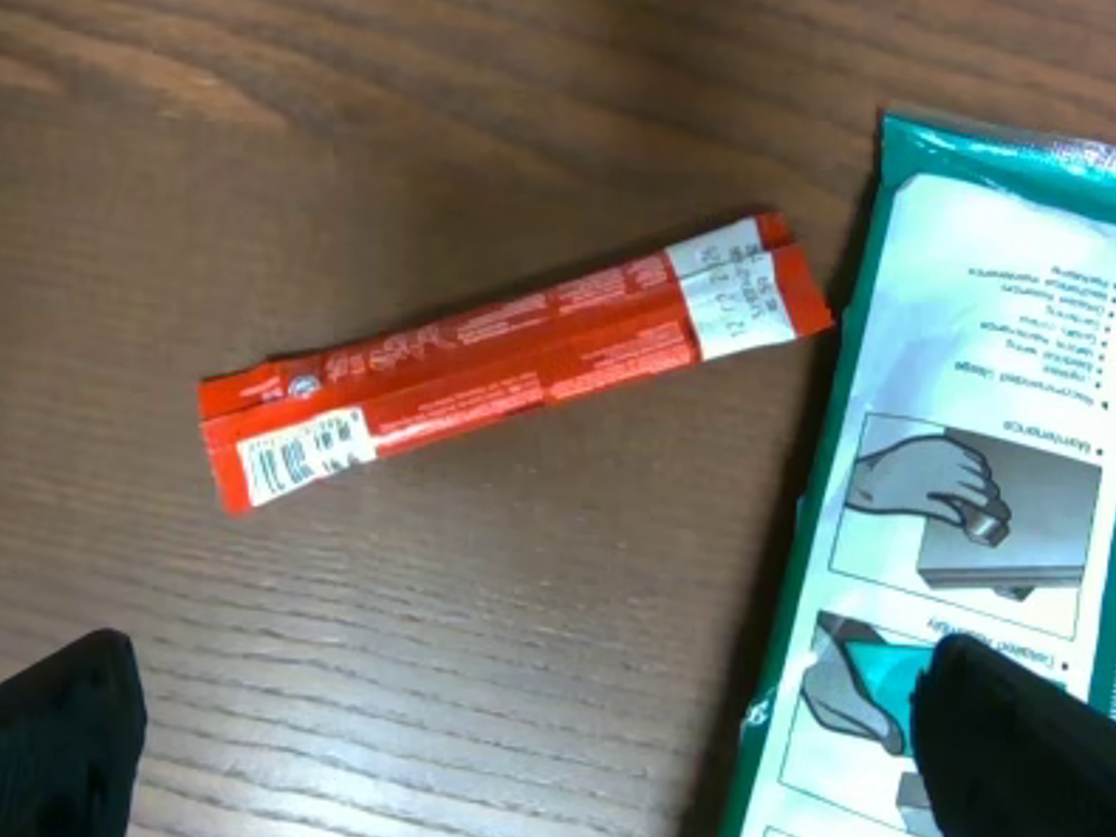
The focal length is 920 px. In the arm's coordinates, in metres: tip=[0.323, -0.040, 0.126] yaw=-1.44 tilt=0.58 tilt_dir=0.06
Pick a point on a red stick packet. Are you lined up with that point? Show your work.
Red stick packet: at (515, 360)
Going straight down, the gripper lands at: (487, 561)
Gap right in the image ≈ 0.006 m
Gap up in the image ≈ 0.050 m
Image right, in the arm's axes = (cos(yaw), sin(yaw)) = (cos(-1.44), sin(-1.44)) = (0.130, -0.991)
Image up, in the arm's axes = (-sin(yaw), cos(yaw)) = (0.991, 0.130)
Move = gap right · image right + gap up · image up = 0.006 · (0.130, -0.991) + 0.050 · (0.991, 0.130) = (0.050, 0.001) m
Target = tip + move = (0.323, -0.040) + (0.050, 0.001) = (0.373, -0.039) m
Distance to move = √(0.050² + 0.001²) = 0.050 m
Lined up (within 0.02 m)? 0.050 ≥ 0.02, so no
